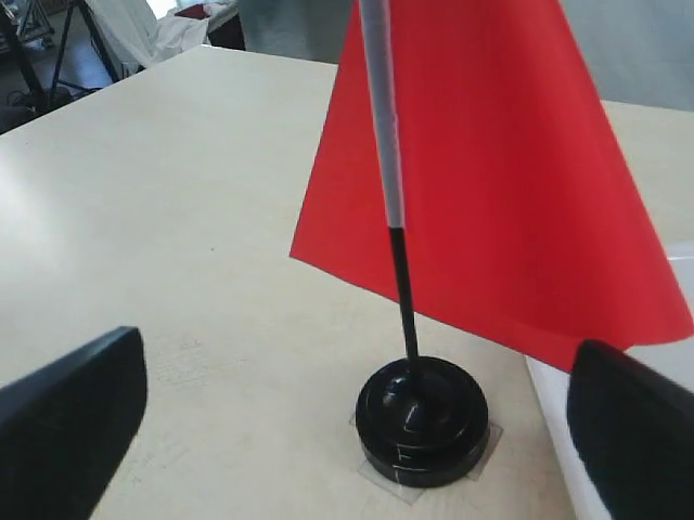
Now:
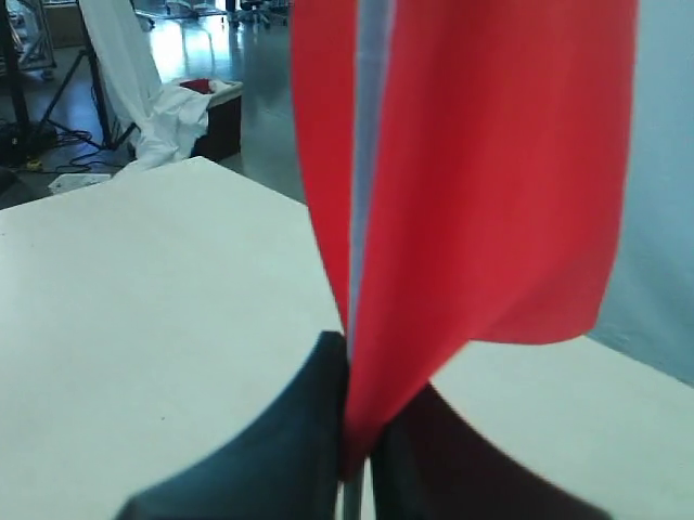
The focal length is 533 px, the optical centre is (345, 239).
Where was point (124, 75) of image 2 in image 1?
[118, 17]
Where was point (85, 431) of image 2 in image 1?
[139, 275]
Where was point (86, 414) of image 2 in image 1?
[137, 262]
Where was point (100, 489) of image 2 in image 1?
[163, 313]
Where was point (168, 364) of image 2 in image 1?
[206, 211]
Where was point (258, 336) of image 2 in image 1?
[289, 173]
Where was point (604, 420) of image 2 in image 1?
[664, 168]
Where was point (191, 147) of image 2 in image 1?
hidden
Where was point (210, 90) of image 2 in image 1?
[206, 14]
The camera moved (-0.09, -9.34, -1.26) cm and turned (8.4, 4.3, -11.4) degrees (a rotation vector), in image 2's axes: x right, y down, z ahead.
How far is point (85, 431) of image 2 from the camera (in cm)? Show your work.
Same point in image 1: (139, 275)
Lens distortion: small
Without the rotation = (139, 275) rotated by (-8.4, -4.3, 11.4) degrees = (77, 309)
Parallax in y = 309 − 431 = -122 px
Pixels from centre = 309 − 239 = 70 px
Depth = (focal length × move down − pixels from centre × move ahead) / parallax = (533 × (-9.34) − 70 × (-1.26)) / (-122) = (-4978.22 − (-88.2)) / (-122) = -4890.02 / (-122) = 40.1 cm
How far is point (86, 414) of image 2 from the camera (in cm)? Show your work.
Same point in image 1: (137, 262)
Lens distortion: small
Without the rotation = (137, 262) rotated by (-8.4, -4.3, 11.4) degrees = (78, 295)
Parallax in y = 295 − 414 = -119 px
Pixels from centre = 295 − 239 = 56 px
Depth = (focal length × move down − pixels from centre × move ahead) / parallax = (533 × (-9.34) − 56 × (-1.26)) / (-119) = (-4978.22 − (-70.56)) / (-119) = -4907.66 / (-119) = 41.2 cm
